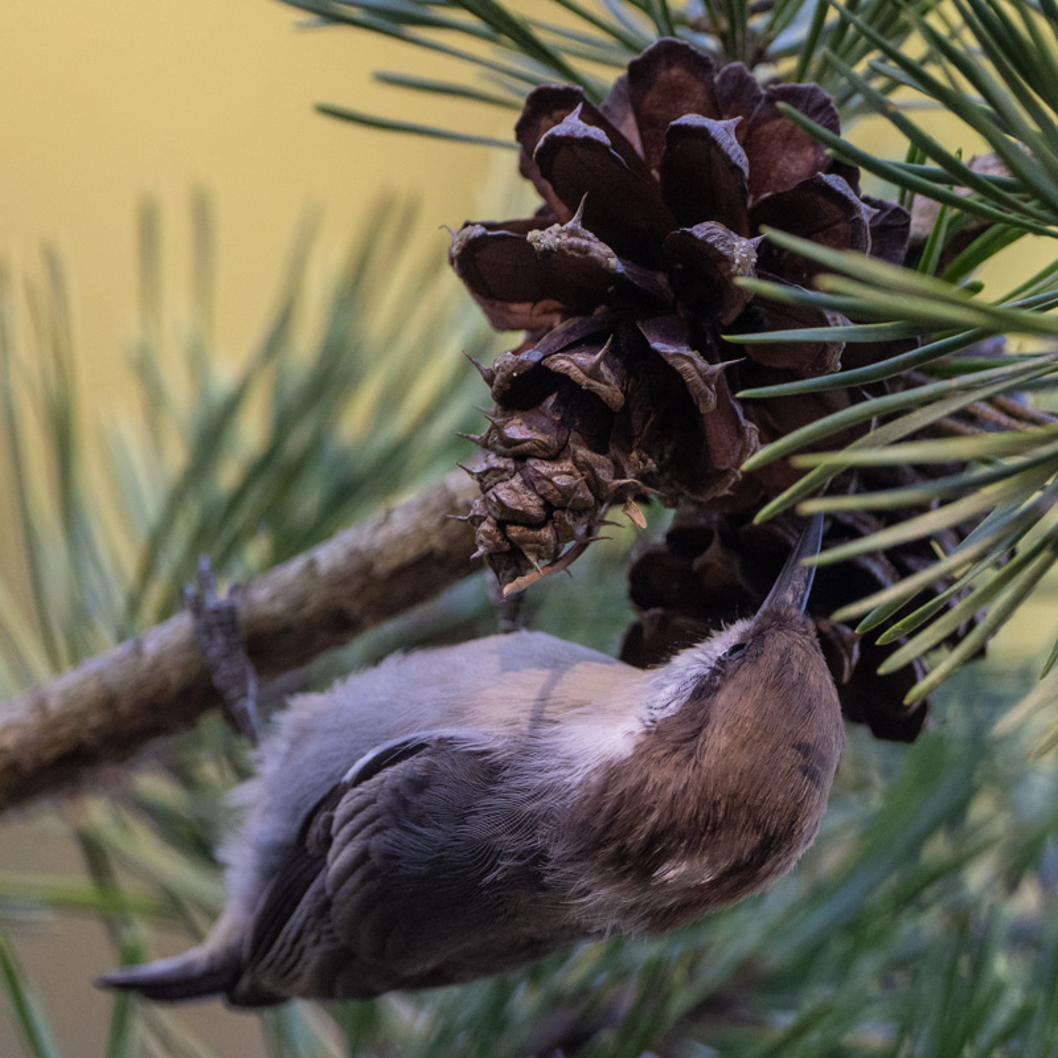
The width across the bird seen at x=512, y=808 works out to 4 cm.
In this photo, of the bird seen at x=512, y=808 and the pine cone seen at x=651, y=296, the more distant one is the bird.
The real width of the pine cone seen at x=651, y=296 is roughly 4 cm.
